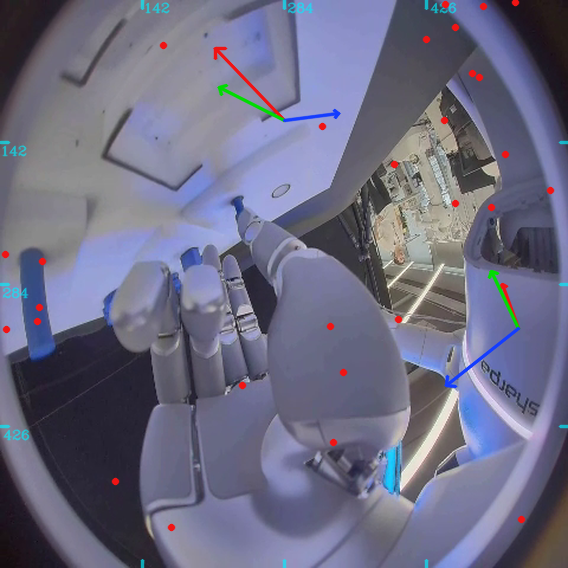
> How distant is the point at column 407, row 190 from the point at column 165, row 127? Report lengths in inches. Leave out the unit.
149.3
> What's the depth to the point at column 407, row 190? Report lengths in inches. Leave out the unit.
93.2
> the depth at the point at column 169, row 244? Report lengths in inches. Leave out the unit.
5.3
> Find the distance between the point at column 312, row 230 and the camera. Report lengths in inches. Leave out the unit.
25.3
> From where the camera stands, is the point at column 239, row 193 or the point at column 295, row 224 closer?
point at column 239, row 193
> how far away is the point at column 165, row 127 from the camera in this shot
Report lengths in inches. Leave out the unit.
1.4
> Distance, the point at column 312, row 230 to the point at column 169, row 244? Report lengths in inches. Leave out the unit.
23.1
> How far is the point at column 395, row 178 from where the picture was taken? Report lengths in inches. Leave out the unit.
93.9
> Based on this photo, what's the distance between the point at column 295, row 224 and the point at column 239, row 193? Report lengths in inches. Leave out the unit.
10.4
